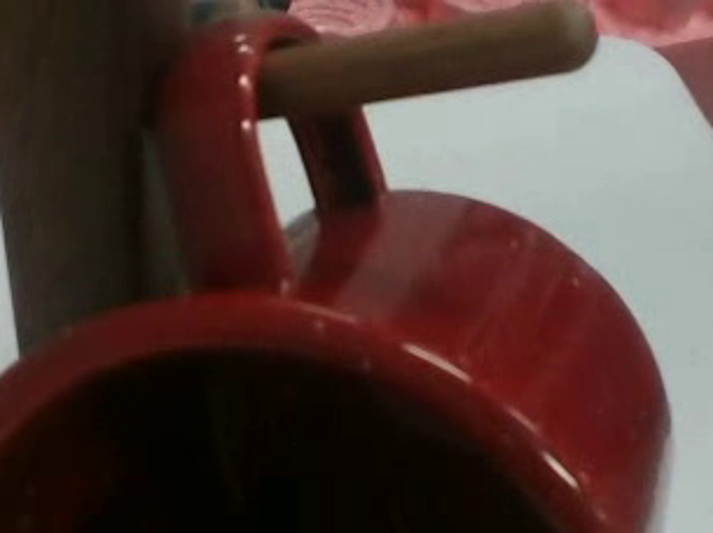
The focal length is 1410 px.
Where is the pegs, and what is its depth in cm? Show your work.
Position in the image: (431, 61)
Edges: (261, 85), (596, 32)
Apparent size = sqrt((596 - 261)^2 + (85 - 32)^2) = 339 px
True size: about 4.5 cm
Distance = focal length * true size / apparent size = 1410 * 4.5 / 339 = 18.7 cm
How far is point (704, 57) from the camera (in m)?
1.040
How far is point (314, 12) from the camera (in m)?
0.911
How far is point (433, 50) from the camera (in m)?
0.175
